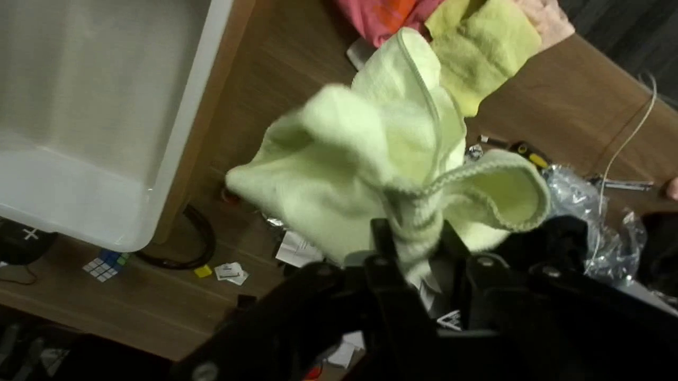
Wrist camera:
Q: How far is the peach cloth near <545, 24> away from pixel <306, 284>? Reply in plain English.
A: The estimated distance from pixel <306, 284> to the peach cloth near <545, 24> is 70.1 cm.
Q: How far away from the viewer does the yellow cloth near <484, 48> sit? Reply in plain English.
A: The distance from the camera to the yellow cloth near <484, 48> comes out to 60.5 cm.
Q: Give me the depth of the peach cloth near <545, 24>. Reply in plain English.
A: In this image, the depth of the peach cloth near <545, 24> is roughly 64.0 cm.
